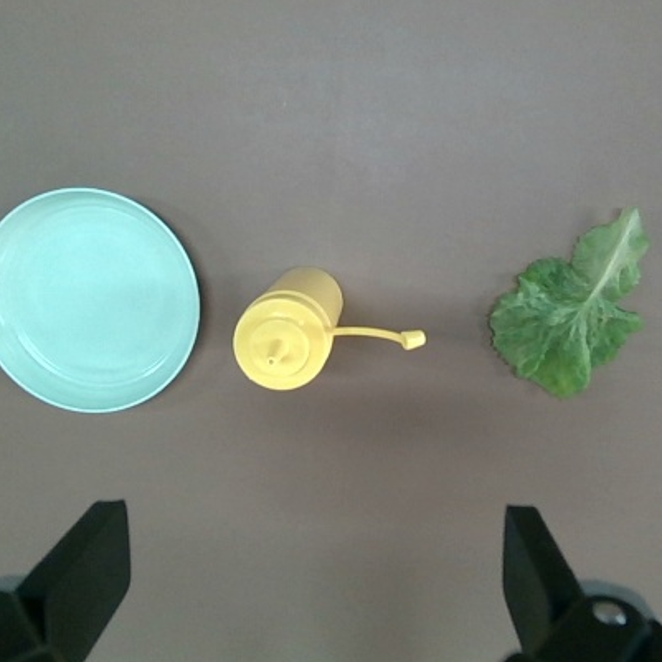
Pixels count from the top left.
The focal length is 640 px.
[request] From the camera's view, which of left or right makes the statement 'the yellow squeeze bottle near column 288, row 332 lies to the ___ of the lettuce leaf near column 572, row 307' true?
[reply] left
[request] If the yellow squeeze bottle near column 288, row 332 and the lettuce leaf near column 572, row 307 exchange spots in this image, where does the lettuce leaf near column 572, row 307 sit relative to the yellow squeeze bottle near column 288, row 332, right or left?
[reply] left
